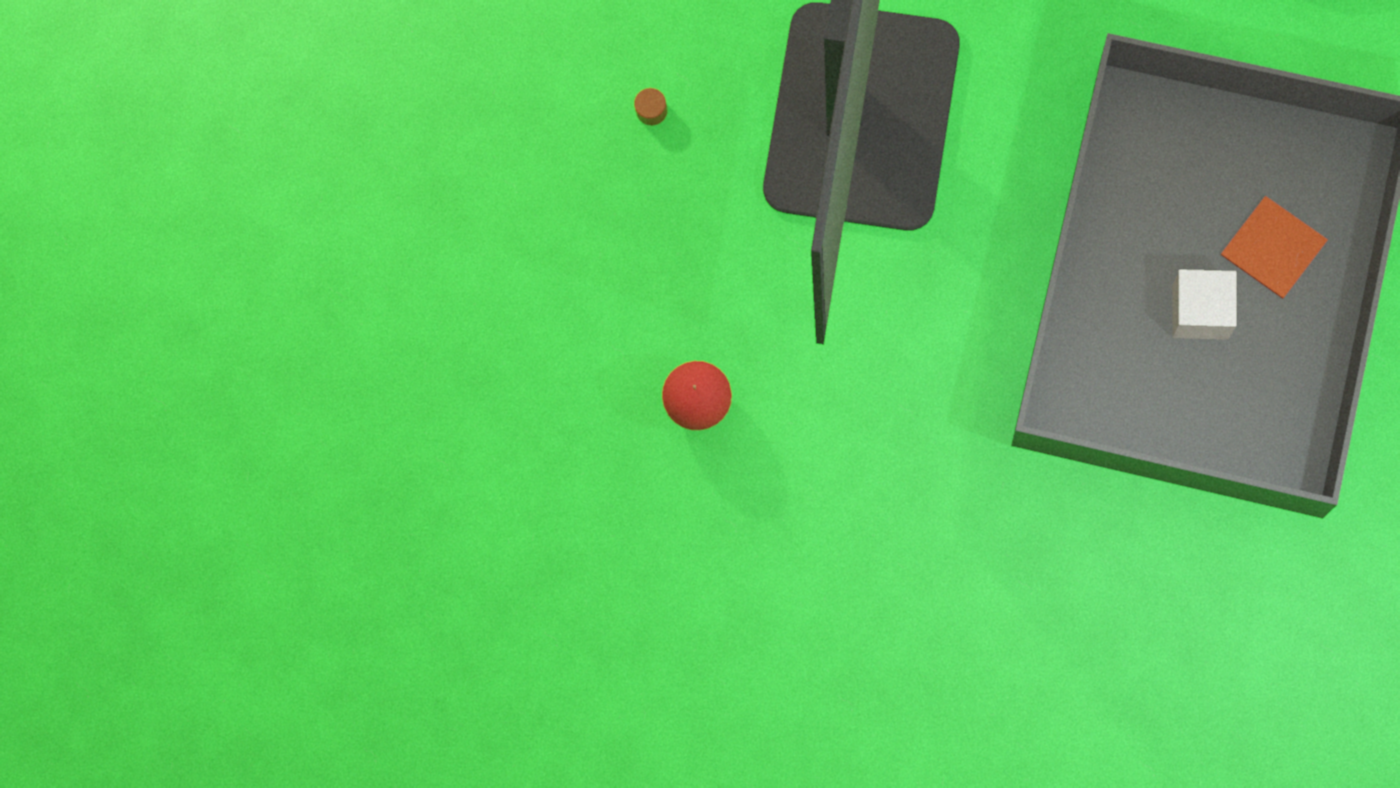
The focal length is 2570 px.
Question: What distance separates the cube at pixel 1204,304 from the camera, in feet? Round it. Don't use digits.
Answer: Eight feet

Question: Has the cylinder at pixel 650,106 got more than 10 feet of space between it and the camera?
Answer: No

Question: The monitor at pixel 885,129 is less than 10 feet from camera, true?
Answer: Yes

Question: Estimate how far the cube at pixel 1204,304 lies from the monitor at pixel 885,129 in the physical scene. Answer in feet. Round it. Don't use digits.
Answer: One foot

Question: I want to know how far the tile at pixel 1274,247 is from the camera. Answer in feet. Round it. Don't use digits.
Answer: Eight feet

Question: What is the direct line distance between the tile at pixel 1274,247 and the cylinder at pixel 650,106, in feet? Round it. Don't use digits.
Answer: Two feet

